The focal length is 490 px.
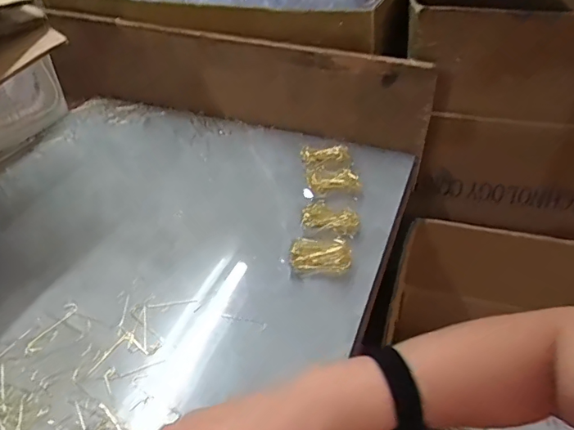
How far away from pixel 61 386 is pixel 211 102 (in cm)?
56.2

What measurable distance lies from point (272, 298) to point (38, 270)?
291 millimetres

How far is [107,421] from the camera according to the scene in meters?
0.44

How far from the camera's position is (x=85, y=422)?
0.43m

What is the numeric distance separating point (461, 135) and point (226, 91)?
1.309 feet

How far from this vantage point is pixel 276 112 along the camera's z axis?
2.772 ft

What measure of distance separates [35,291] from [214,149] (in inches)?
13.62

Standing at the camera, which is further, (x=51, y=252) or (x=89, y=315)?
(x=51, y=252)

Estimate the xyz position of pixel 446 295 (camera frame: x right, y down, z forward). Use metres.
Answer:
(0.260, 0.132, 0.795)

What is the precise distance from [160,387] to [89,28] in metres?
0.69

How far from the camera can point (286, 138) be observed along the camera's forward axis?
0.82 meters

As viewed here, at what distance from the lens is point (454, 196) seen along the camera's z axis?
83.2 cm

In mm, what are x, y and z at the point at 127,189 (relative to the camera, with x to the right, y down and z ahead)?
(-233, -38, 710)

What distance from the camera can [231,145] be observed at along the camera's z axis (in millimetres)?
797

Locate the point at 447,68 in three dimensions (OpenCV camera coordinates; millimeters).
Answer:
(262, -240, 797)

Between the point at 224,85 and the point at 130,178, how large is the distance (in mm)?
234

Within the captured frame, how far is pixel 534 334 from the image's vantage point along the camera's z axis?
0.36m

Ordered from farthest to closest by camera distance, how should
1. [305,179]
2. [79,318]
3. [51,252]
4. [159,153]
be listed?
1. [159,153]
2. [305,179]
3. [51,252]
4. [79,318]

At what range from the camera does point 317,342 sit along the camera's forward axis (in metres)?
0.51

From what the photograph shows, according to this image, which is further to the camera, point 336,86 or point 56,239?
point 336,86

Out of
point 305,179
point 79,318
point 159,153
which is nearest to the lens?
point 79,318

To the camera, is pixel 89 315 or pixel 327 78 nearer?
pixel 89 315

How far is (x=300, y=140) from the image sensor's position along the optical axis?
2.617 ft
